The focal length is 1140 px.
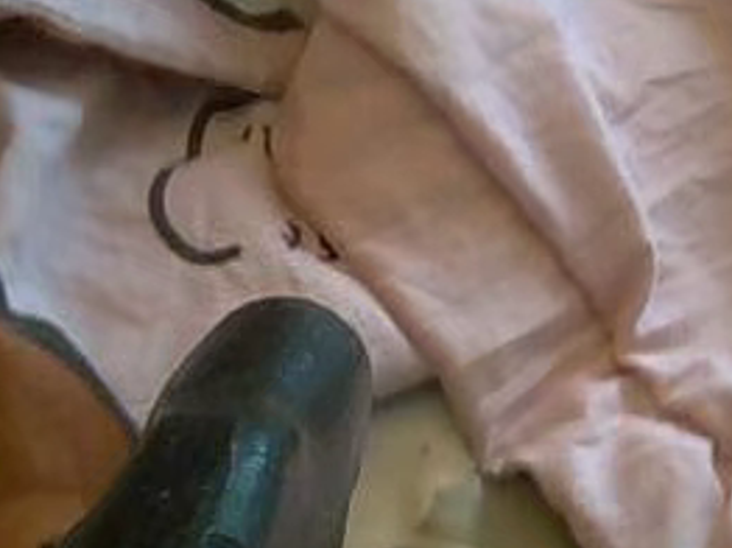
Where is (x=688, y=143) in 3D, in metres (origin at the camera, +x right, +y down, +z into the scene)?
(0.108, -0.044, 0.370)

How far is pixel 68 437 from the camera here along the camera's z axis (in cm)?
28.5

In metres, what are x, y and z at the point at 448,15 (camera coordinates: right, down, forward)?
(0.025, -0.078, 0.343)

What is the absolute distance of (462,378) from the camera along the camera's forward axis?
1.040 feet

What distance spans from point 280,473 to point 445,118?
0.27 m

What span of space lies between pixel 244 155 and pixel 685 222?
0.455 feet

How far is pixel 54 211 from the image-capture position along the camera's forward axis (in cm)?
31.2

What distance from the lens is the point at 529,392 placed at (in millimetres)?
318

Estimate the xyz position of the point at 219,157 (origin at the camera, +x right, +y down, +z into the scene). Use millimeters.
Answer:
(-42, -34, 343)

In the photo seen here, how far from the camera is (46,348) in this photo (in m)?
0.29

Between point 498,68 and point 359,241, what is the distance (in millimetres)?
69

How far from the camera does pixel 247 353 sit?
93 millimetres

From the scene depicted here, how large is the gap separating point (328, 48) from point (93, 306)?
0.343ft

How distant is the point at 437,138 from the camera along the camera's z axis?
0.34m

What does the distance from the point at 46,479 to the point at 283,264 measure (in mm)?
83

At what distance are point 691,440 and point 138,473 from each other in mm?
261

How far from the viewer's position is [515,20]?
0.35 meters

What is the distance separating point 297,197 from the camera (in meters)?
0.33
